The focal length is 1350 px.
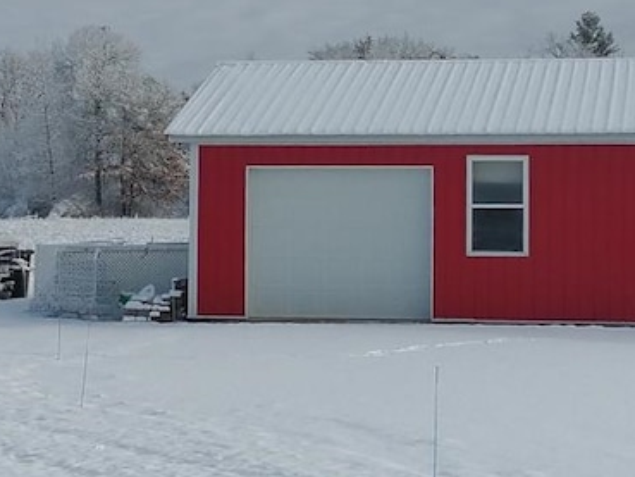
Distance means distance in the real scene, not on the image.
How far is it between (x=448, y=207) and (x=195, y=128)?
3.53 m

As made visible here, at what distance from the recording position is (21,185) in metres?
60.1

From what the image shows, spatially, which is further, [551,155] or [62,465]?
[551,155]

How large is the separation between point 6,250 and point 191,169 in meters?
5.15

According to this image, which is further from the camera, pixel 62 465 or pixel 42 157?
pixel 42 157

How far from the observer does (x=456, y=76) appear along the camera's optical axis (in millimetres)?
19619

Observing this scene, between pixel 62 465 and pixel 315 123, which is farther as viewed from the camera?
pixel 315 123

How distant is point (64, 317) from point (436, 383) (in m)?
8.55

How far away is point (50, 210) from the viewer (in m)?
55.9

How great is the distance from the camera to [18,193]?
60.2 metres

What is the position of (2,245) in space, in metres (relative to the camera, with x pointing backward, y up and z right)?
(-21.92, -0.11, -5.06)

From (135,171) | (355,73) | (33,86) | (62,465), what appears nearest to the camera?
(62,465)

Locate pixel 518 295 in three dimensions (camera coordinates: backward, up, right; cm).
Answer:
(-1724, -72, 257)

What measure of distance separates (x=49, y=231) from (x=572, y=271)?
20.6m

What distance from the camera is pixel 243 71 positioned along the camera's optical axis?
2063 cm

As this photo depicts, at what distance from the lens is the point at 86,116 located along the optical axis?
55997 mm

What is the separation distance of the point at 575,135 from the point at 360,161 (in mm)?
2821

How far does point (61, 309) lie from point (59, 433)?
30.6 feet

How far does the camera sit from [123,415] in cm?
1048

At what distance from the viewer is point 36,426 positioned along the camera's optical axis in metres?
10.0

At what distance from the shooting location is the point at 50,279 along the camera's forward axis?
19.0m

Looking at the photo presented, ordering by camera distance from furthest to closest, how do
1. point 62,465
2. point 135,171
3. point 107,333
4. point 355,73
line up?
point 135,171 > point 355,73 > point 107,333 > point 62,465

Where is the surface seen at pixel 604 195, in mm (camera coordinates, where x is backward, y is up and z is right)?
(-16896, 539, 3603)
